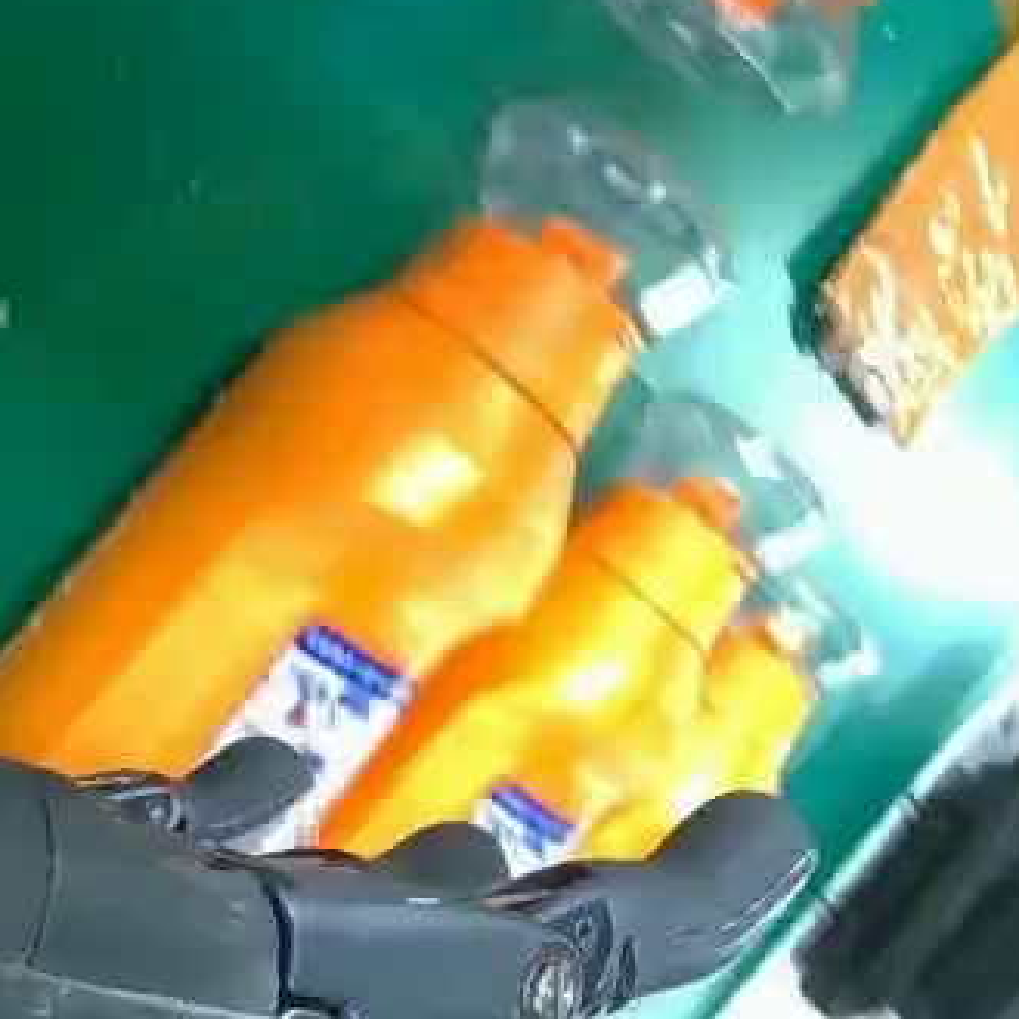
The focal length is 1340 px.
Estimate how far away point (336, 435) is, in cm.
26.7
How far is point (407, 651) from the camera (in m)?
0.281
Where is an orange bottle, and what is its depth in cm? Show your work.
Position in the image: (345, 524)
Edge pixels: (233, 388), (502, 621)
Size in pixels = sqrt((502 - 233)**2 + (621 - 388)**2) = 356 px
Real size ~ 7.5 cm
Depth = focal length * real size / size in pixels = 1340 * 7.5 / 356 = 28.2 cm
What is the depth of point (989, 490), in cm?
65.1
